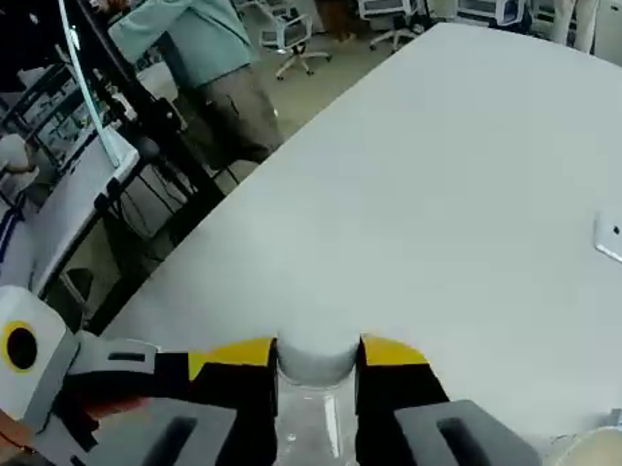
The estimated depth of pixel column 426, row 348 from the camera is 8.1 inches.
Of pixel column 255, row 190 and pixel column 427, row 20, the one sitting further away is pixel column 427, row 20.
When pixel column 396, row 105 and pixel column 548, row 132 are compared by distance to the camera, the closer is pixel column 548, row 132.
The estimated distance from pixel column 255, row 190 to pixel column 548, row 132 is 17.0 inches.
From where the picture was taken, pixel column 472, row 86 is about 14.8 inches away.
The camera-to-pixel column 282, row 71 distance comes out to 99.7 inches.
